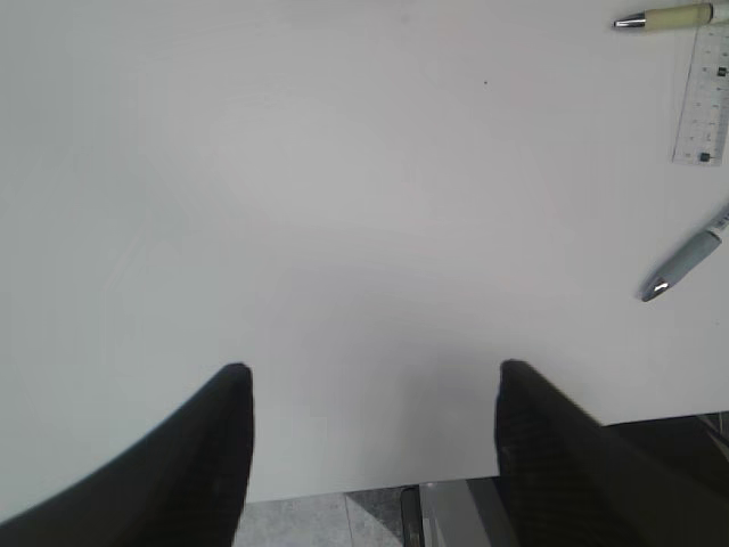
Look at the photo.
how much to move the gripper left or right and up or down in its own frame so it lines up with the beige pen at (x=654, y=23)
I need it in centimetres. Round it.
17 to the right, then 8 up

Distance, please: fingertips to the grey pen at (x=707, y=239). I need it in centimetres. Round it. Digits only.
30

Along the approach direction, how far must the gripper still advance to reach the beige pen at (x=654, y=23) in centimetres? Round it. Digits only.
26

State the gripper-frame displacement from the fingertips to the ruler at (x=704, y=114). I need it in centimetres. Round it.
20 to the right, then 3 up, then 25 forward

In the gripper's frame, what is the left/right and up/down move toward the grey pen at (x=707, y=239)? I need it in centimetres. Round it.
20 to the right, then 4 down

